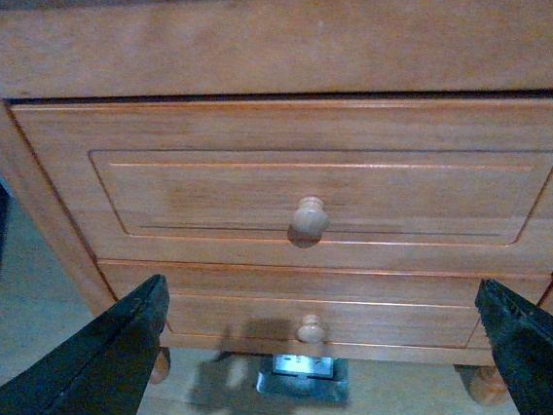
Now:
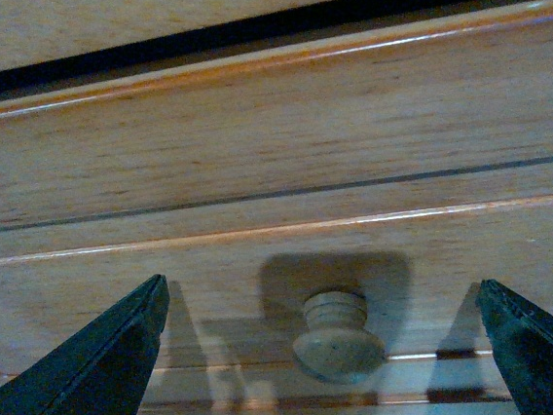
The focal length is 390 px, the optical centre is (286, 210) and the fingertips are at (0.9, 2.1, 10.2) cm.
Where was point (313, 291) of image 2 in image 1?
[303, 195]
